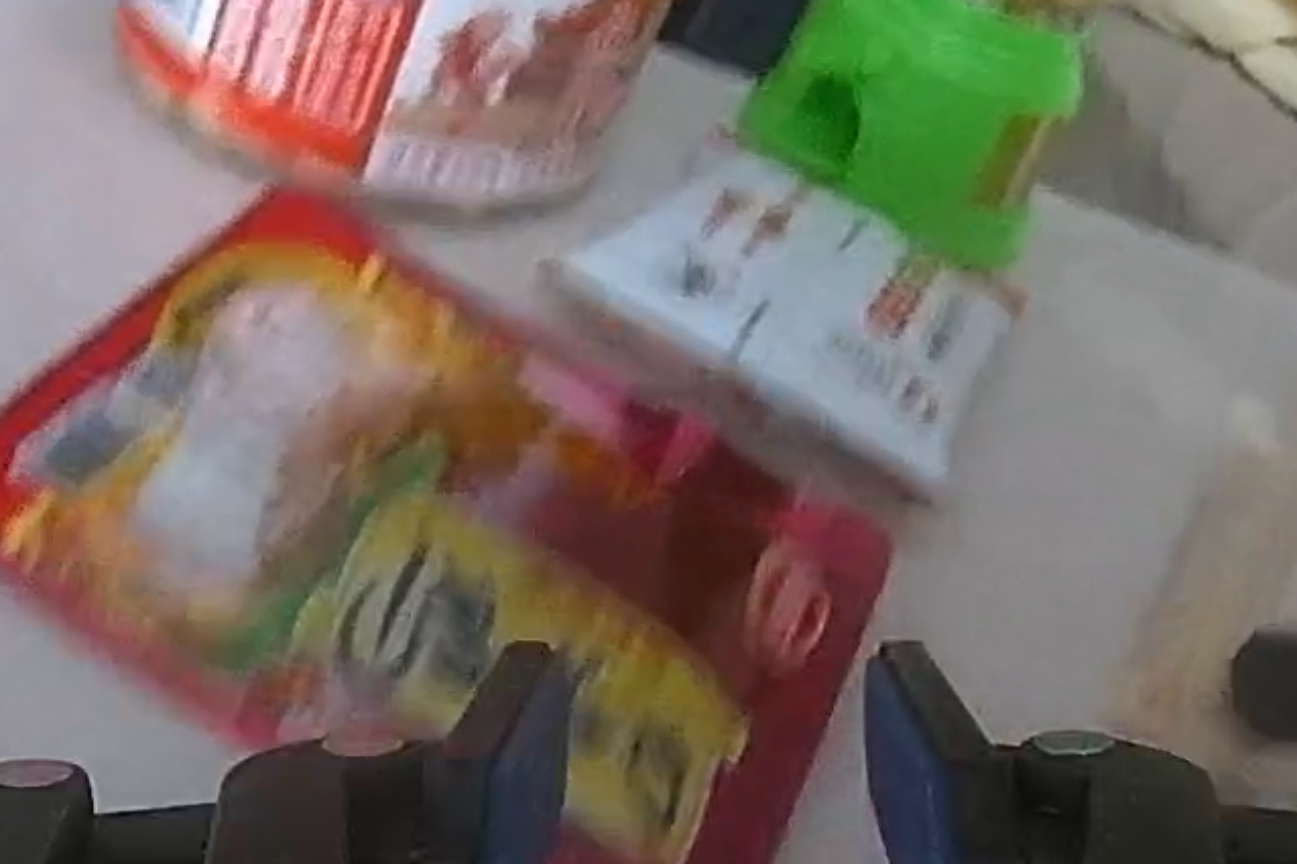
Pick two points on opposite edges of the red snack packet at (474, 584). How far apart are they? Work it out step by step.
Real span ≈ 12.5 cm
Opposite edges: (78, 348), (801, 779)
Apparent span = √((801 − 78)² + (779 − 348)²) = 842 px
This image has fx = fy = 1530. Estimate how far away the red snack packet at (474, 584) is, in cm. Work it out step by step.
Distance from the camera = focal length × real span ÷ apparent span = 1530 × 12.5 ÷ 842 = 22.7 cm
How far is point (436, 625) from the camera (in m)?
0.200
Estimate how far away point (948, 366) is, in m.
0.307
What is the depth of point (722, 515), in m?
0.238
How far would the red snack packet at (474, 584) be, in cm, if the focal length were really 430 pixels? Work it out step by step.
Distance from the camera = focal length × real span ÷ apparent span = 430 × 12.5 ÷ 842 = 6.4 cm
